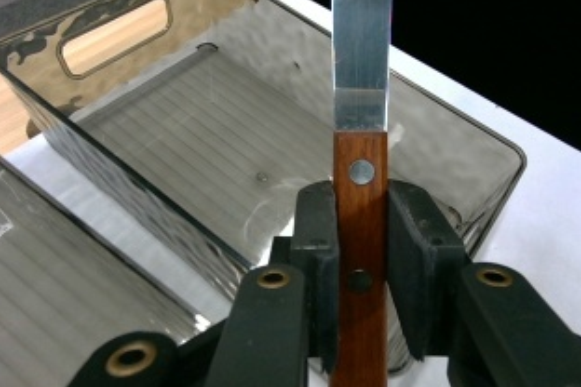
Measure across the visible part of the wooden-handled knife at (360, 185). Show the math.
Actual size ≈ 1.2 cm
Edge pixels: (334, 185), (388, 186)
Size in the image = √((388 − 334)² + (186 − 185)²) = 54 px
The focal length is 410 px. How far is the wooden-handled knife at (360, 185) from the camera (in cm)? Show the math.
Depth = focal length × actual size / size in the image = 410 × 1.2 / 54 = 9.1 cm
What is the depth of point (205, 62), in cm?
33.6
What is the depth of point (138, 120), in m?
0.30
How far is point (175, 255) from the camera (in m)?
0.24
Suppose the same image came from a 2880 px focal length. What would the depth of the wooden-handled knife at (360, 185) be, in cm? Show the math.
Depth = focal length × actual size / size in the image = 2880 × 1.2 / 54 = 64.0 cm
